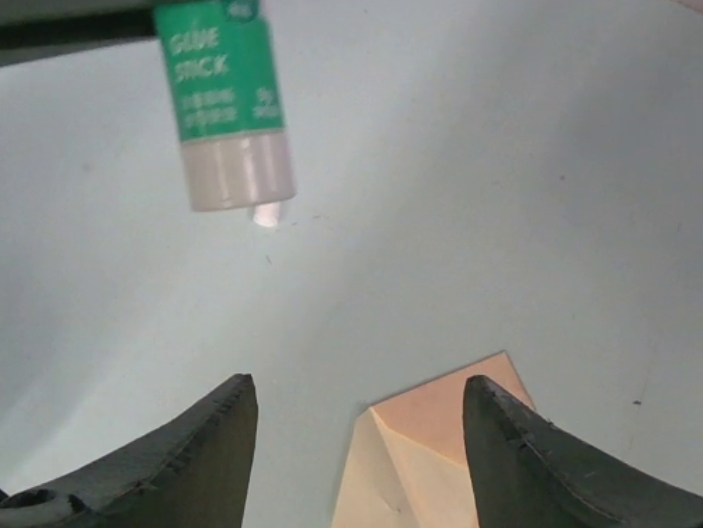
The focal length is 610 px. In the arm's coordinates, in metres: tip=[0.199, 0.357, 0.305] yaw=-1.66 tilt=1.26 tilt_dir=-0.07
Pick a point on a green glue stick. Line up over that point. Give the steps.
Green glue stick: pixel (216, 41)
Going straight down, the gripper lands at: (380, 498)
Offset right in the picture ≈ -0.019 m
Offset up in the picture ≈ 0.038 m
Picture right, in the arm's axes = (cos(yaw), sin(yaw)) = (cos(-1.66), sin(-1.66)) = (-0.089, -0.996)
Picture up, in the arm's axes = (-sin(yaw), cos(yaw)) = (0.996, -0.089)
Move = offset right × picture right + offset up × picture up = -0.019 × (-0.089, -0.996) + 0.038 × (0.996, -0.089) = (0.040, 0.016) m
Target = tip + move = (0.199, 0.357) + (0.040, 0.016) = (0.239, 0.373) m
Distance to move = √(0.040² + 0.016²) = 0.043 m
Lined up already (within 0.02 m)? 0.043 ≥ 0.02, so no
